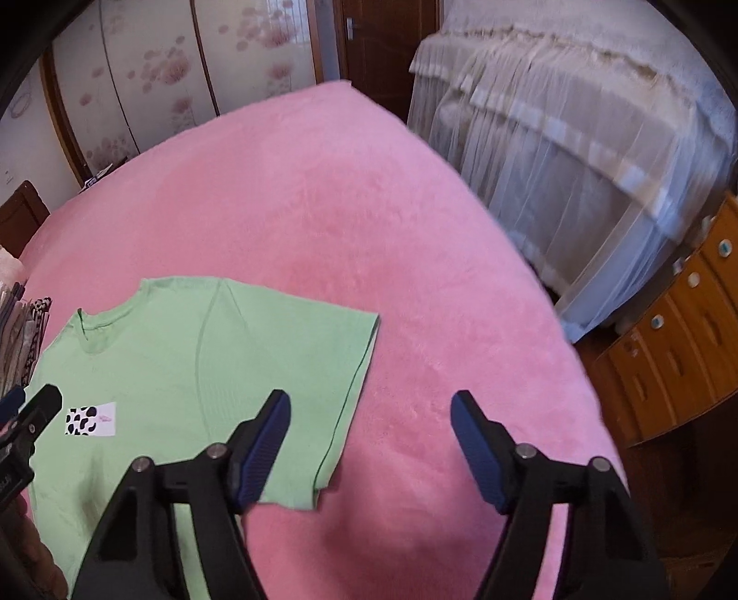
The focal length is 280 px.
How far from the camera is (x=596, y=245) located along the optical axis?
1.768ft

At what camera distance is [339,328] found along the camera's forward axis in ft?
0.711

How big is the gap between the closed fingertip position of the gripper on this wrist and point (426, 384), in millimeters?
74

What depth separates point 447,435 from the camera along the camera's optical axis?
0.171 metres

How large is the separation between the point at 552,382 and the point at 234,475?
21.5cm

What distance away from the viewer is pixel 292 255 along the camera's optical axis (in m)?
0.269

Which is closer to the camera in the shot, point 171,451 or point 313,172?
point 171,451

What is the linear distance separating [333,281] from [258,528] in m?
0.208

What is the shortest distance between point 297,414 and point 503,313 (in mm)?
183

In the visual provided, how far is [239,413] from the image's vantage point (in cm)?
18.2

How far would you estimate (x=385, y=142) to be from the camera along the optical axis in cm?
40.8

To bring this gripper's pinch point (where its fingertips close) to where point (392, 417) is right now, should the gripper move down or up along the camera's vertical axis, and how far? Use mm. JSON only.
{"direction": "down", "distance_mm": 29}

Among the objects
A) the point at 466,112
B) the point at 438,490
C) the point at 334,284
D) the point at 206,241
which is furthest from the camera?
the point at 466,112

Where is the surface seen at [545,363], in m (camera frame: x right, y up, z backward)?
(0.139, -0.035, -0.193)

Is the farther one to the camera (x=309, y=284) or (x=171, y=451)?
(x=309, y=284)

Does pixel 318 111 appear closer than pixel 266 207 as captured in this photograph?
No

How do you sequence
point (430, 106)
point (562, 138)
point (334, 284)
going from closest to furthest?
point (334, 284) → point (562, 138) → point (430, 106)

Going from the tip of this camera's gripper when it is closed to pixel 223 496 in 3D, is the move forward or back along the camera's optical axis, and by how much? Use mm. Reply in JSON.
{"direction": "back", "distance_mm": 66}

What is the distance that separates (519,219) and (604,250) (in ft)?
1.194

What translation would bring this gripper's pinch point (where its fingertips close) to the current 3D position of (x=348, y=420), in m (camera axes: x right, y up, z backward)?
(-0.017, -0.031, -0.051)

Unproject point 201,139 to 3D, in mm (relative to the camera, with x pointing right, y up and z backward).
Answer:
(-552, 582, -651)

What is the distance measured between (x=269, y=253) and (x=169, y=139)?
48.59 inches

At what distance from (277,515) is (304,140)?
1.885 feet

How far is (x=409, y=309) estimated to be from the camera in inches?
8.93

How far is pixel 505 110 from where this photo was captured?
62.7 centimetres

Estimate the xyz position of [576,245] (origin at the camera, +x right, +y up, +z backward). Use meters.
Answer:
(0.570, 0.204, -0.613)

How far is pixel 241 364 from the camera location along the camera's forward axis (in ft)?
0.668
